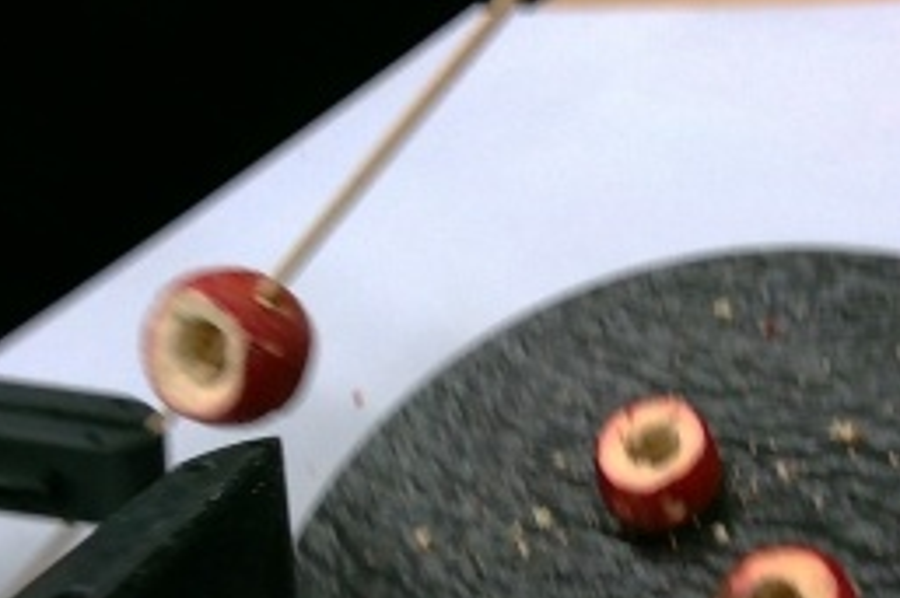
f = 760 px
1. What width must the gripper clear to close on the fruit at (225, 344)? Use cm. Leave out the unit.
3.2
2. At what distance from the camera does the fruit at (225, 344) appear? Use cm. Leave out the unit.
14.4
